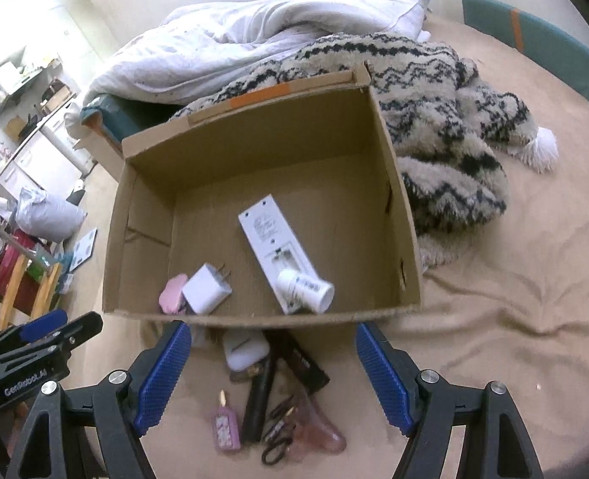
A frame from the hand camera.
Question: What is the distance between the camera and point <386, 156>? Round it. Use a full sentence.
Answer: From the lens, point <386, 156> is about 19 cm away.

Question: Depth difference? point <180, 87> vs. point <183, 466>. Round it. Use a full sentence.
Answer: With point <183, 466> set to zero depth, point <180, 87> sits at 32 cm.

Question: From where this photo was taken, how far away is point <477, 206>? Round it. Use a full sentence.
Answer: Seen from the camera, point <477, 206> lies at a depth of 20 cm.

Question: Need depth of point <294, 362> from the camera. Round it. Use a full sentence.
Answer: The estimated depth of point <294, 362> from the camera is 21 cm.

Question: Which object lies further away from the lens, point <166, 228> or point <171, 443>? Use a full sentence.
Answer: Between point <171, 443> and point <166, 228>, the one that lies farther from the camera is point <166, 228>.

Question: What's the straight distance from point <477, 206> over to point <294, 362>? Round it. Use a full sentence.
Answer: Measured in 3D, the distance from point <477, 206> to point <294, 362> is 22 cm.

